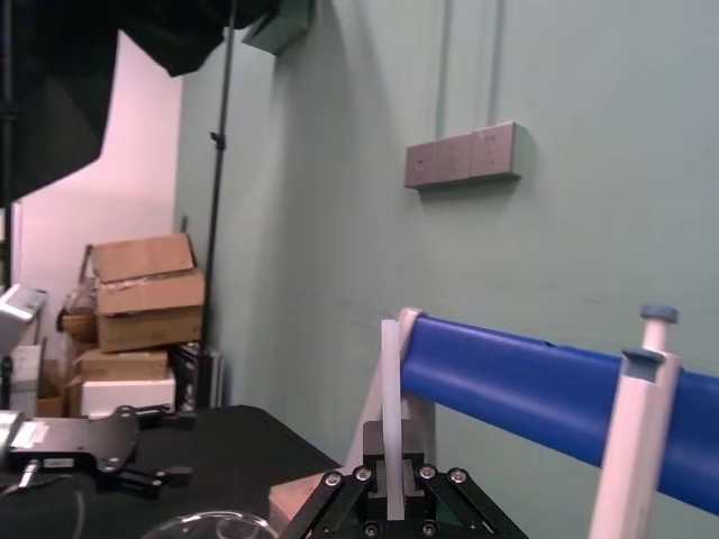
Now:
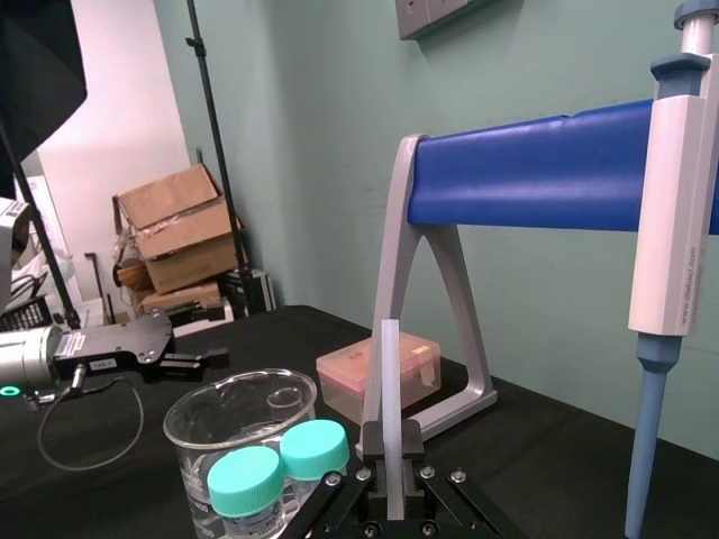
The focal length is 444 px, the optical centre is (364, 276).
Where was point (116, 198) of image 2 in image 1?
[90, 247]
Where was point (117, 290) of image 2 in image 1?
[56, 335]
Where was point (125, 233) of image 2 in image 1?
[87, 282]
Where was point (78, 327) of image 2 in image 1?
[9, 380]
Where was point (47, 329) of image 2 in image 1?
[12, 415]
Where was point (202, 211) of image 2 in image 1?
[174, 279]
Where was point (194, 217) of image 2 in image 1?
[164, 283]
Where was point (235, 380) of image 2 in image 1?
[202, 517]
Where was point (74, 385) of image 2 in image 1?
[23, 484]
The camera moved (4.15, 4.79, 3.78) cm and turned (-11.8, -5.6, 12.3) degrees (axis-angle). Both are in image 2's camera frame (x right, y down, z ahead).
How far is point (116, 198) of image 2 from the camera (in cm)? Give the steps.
In image 1: (90, 247)
Lens distortion: small
With the camera's turn undone = (90, 247) rotated by (11.8, 5.6, -12.3) degrees = (132, 211)
Shift in x = 132 − 116 = 16 px
Pixels from centre = 132 − 364 = -232 px
Depth = (focal length × move right − pixels from centre × move ahead) / shift = (444 × 4.15 − (-232) × 3.78) / 16 = (1842.6 − (-876.96)) / 16 = 2719.56 / 16 = 170.0 cm
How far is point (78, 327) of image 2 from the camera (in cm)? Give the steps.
In image 1: (9, 380)
Lens distortion: small
With the camera's turn undone = (9, 380) rotated by (11.8, 5.6, -12.3) degrees = (104, 345)
Shift in x = 104 − 78 = 26 px
Pixels from centre = 104 − 364 = -260 px
Depth = (focal length × move right − pixels from centre × move ahead) / shift = (444 × 4.15 − (-260) × 3.78) / 26 = (1842.6 − (-982.8)) / 26 = 2825.4 / 26 = 108.7 cm
